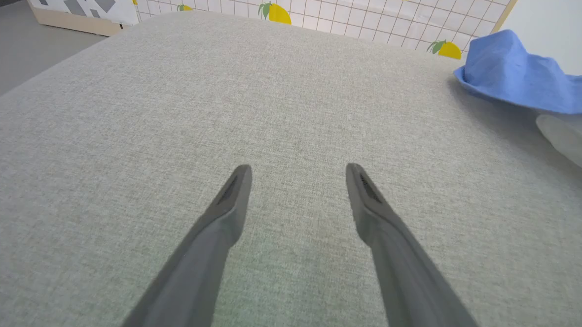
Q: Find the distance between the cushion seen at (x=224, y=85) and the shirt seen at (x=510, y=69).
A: 24.7 centimetres
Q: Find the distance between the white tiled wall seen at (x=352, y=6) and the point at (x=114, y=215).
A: 84.0 centimetres
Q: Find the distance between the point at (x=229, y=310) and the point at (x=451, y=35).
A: 93.7 centimetres
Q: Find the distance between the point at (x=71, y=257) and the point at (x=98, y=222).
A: 2.0 centimetres
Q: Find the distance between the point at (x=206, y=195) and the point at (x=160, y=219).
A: 2.7 centimetres
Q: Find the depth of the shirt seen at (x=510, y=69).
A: 19.5 centimetres
